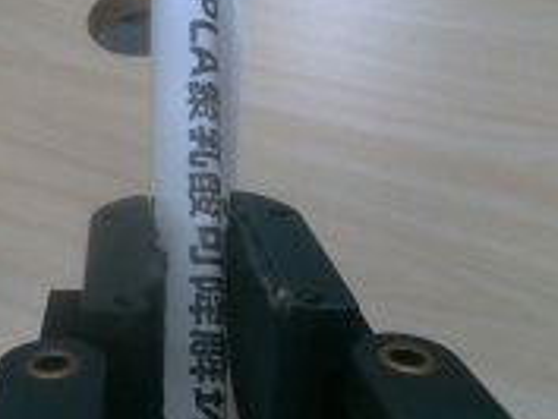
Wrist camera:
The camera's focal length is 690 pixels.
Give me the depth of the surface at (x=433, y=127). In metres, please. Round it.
around 0.28 metres
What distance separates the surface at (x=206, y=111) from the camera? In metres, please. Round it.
around 0.10 metres
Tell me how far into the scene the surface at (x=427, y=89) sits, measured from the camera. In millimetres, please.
around 286 millimetres
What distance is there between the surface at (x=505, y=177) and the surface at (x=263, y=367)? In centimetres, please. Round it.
around 20 centimetres
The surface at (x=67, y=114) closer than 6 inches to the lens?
nope
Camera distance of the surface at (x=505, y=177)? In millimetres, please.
around 265 millimetres
